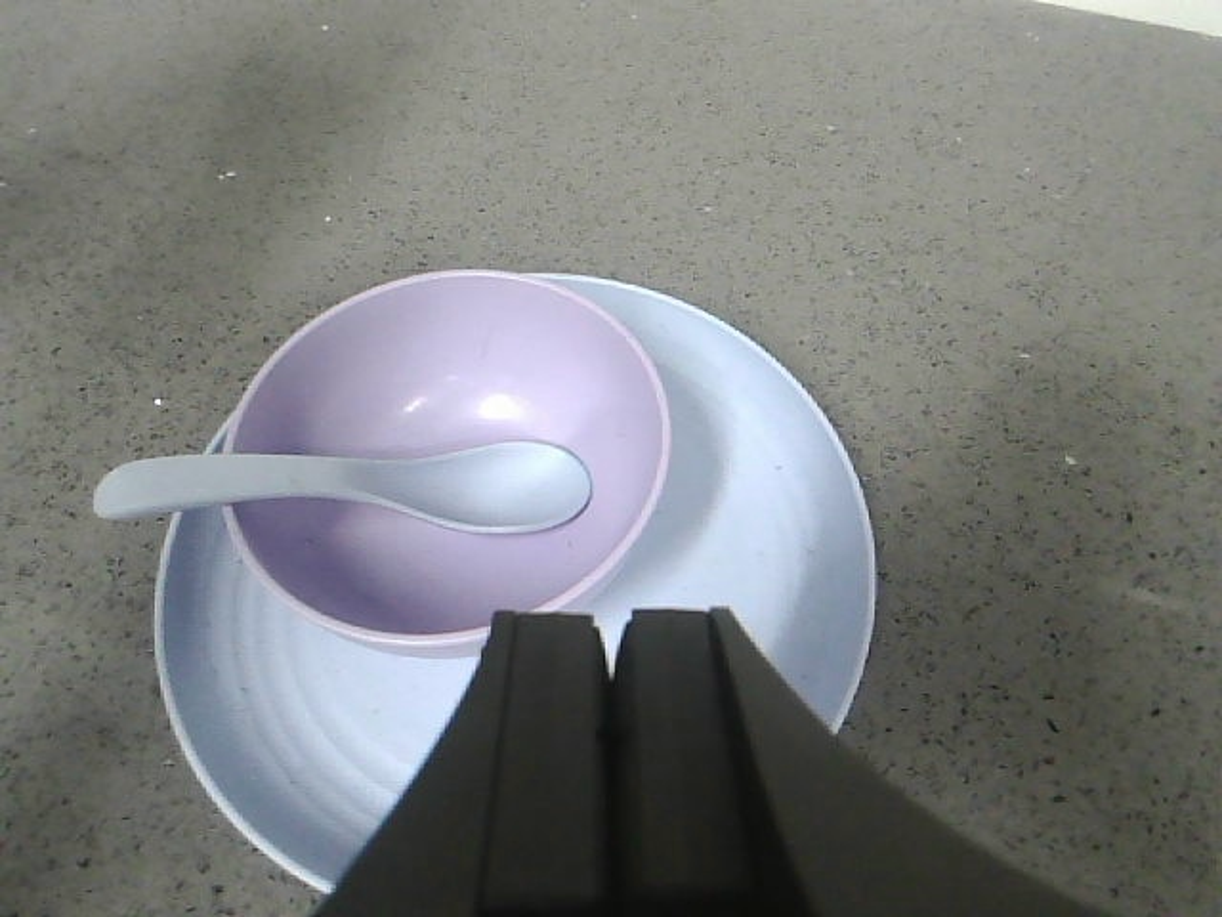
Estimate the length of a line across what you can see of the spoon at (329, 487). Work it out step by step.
Physical size ≈ 15.1 cm
Edges: (98, 487), (590, 487)
Apparent size = 590 − 98 = 492 px
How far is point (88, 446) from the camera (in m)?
0.359
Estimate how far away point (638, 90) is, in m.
0.476
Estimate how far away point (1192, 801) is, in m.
0.285
